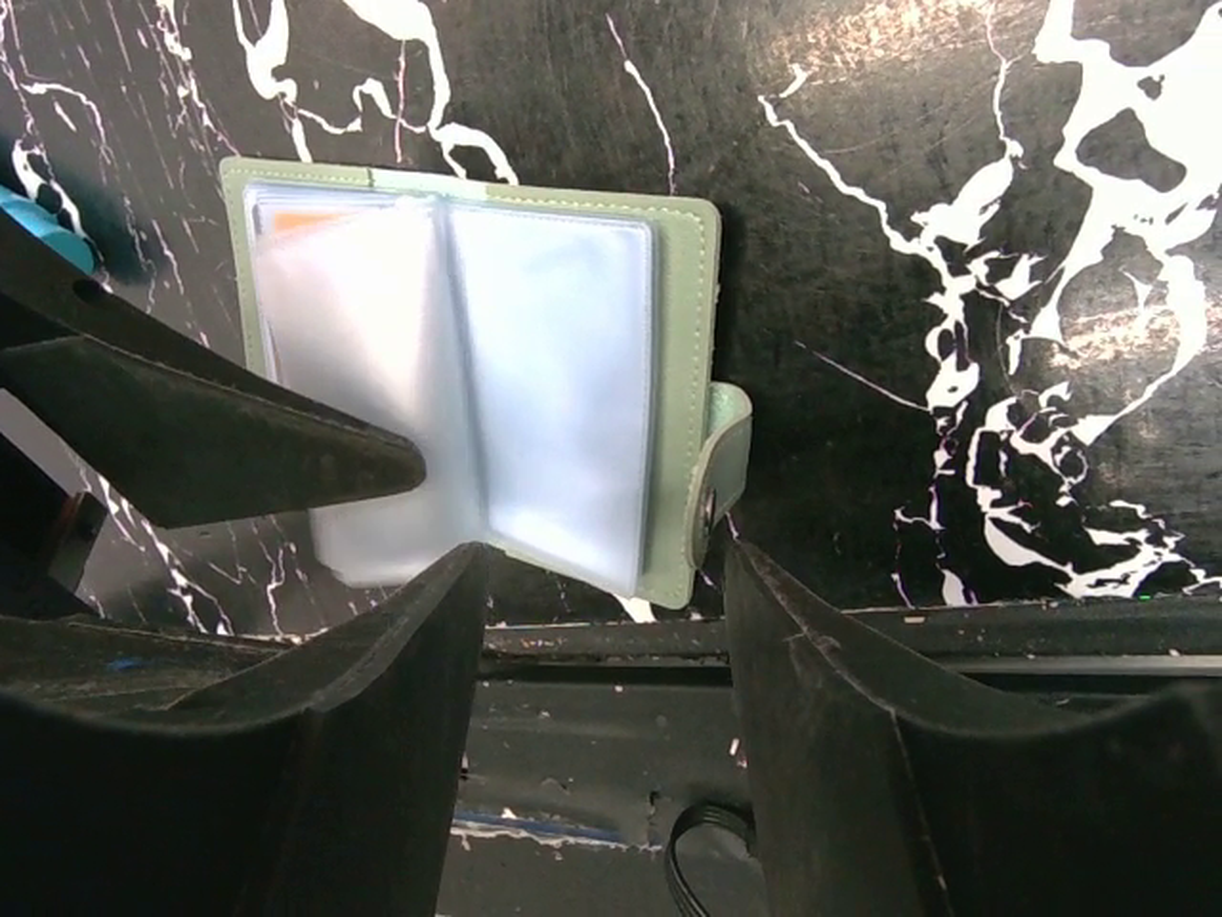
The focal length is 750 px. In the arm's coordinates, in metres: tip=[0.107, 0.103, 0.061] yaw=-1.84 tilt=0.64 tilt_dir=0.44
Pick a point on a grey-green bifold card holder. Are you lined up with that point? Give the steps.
Grey-green bifold card holder: pixel (520, 329)
Spot straight below the gripper: (678, 491)
Gap right in the image ~ -0.043 m
Gap up in the image ~ 0.036 m
Image right, in the arm's axes = (cos(yaw), sin(yaw)) = (cos(-1.84), sin(-1.84)) = (-0.266, -0.964)
Image up, in the arm's axes = (-sin(yaw), cos(yaw)) = (0.964, -0.266)
Move = gap right * image right + gap up * image up = -0.043 * (-0.266, -0.964) + 0.036 * (0.964, -0.266) = (0.046, 0.032) m
New position = tip + move = (0.107, 0.103) + (0.046, 0.032) = (0.153, 0.135) m
Length of the move = sqrt(0.046**2 + 0.032**2) = 0.056 m
Lined up (within 0.02 m)? 0.056 >= 0.02, so no
